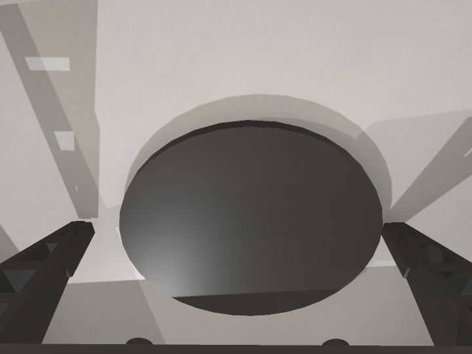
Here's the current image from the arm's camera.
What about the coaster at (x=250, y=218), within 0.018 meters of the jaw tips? yes
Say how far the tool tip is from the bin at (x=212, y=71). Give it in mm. 52 millimeters
